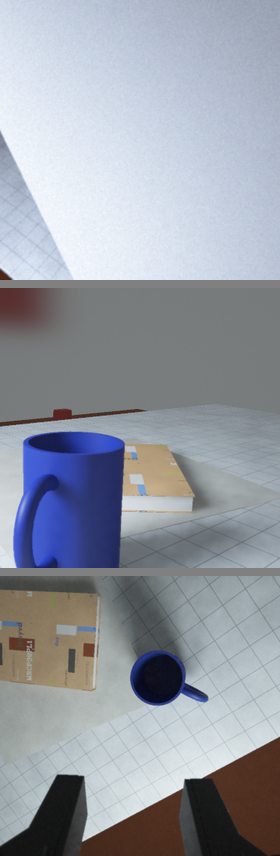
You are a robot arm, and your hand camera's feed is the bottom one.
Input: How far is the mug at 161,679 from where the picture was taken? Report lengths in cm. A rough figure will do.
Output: Estimated at 40 cm.
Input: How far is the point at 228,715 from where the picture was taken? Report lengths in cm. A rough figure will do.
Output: Estimated at 40 cm.
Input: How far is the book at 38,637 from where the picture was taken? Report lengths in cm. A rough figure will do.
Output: Estimated at 41 cm.
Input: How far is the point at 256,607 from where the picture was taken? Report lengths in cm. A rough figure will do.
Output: Estimated at 36 cm.
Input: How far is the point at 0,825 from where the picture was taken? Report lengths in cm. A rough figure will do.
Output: Estimated at 52 cm.
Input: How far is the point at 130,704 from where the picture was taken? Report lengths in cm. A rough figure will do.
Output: Estimated at 42 cm.
